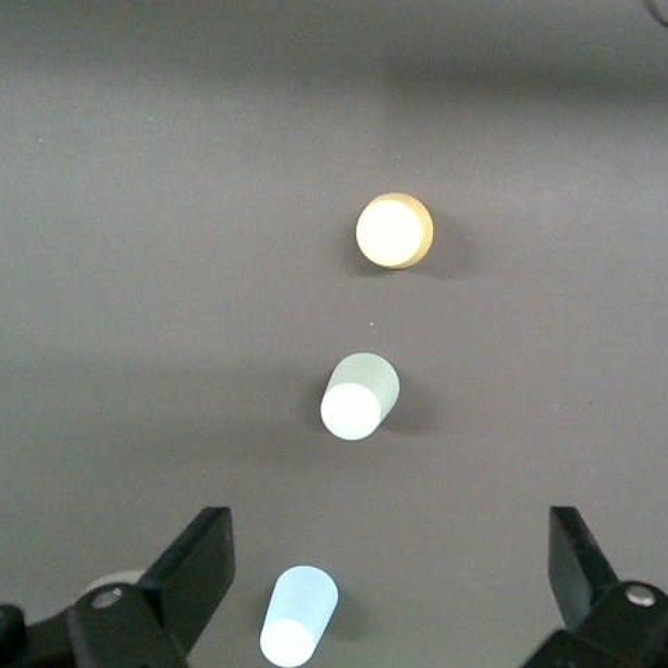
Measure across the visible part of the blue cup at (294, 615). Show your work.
Real span ≈ 6.7 cm
Opposite edges: (269, 605), (325, 629)
Span in pixels = √((325 − 269)² + (629 − 605)²) = 61 px
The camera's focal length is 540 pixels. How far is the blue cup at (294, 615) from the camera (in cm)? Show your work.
Distance = focal length × real span / span in pixels = 540 × 6.7 / 61 = 59.3 cm
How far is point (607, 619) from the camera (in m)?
0.10
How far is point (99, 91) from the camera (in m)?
0.54
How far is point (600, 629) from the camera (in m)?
0.09
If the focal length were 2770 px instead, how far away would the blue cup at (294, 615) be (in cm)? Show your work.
Distance = focal length × real span / span in pixels = 2770 × 6.7 / 61 = 304.2 cm
